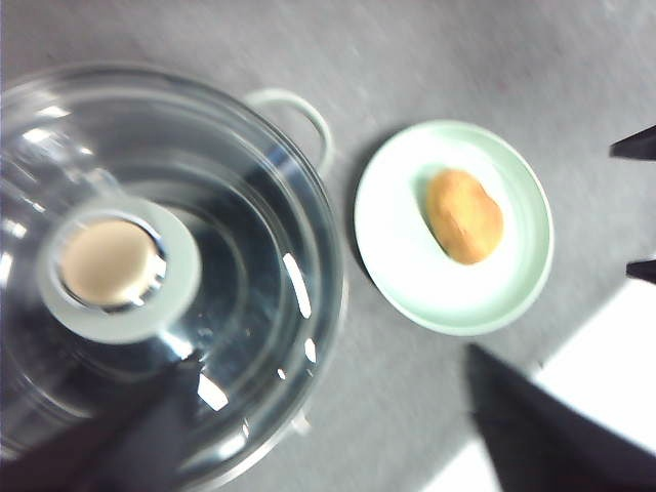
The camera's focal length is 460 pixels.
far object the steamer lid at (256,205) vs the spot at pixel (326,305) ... steamer lid at (256,205)
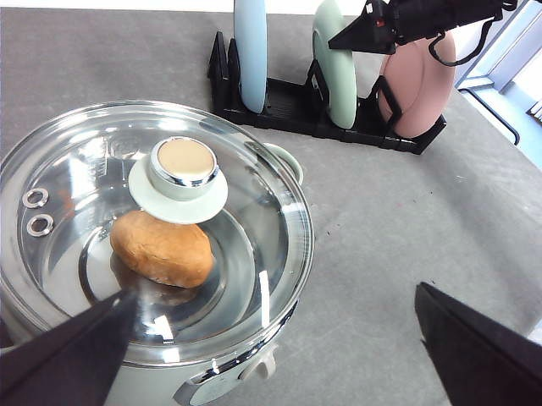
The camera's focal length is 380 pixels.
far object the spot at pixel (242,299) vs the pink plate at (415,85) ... pink plate at (415,85)
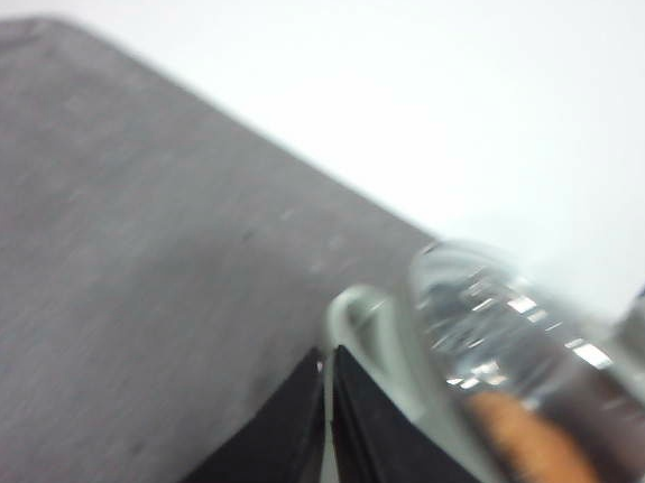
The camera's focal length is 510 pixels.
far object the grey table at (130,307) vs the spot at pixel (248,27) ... spot at pixel (248,27)
